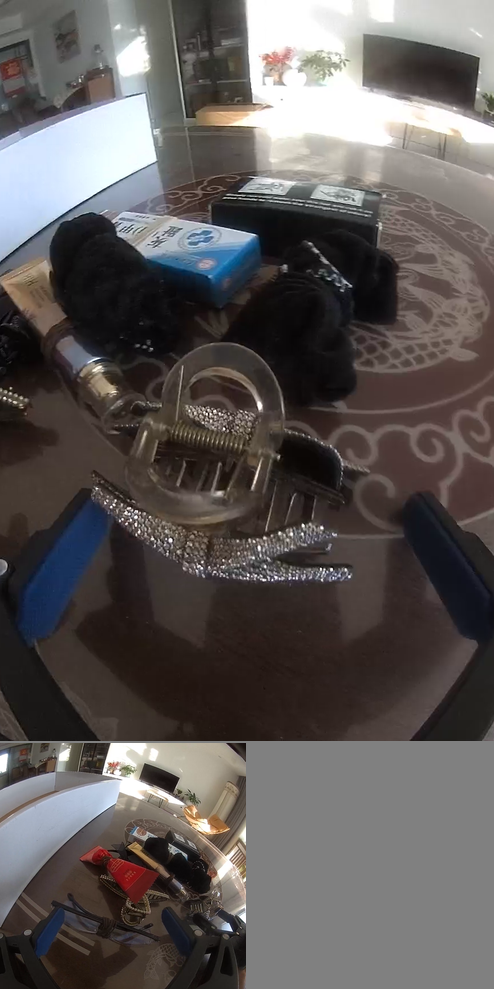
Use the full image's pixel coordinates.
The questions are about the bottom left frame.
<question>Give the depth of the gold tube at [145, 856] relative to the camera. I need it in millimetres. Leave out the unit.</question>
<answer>185</answer>
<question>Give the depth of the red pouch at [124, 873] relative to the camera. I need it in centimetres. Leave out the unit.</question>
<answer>14</answer>
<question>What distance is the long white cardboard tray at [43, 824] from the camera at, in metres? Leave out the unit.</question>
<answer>0.12</answer>
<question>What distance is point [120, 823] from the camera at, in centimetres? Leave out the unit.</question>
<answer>28</answer>
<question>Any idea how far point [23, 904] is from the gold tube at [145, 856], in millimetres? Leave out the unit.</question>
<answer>193</answer>
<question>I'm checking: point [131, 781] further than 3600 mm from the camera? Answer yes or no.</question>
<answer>No.</answer>
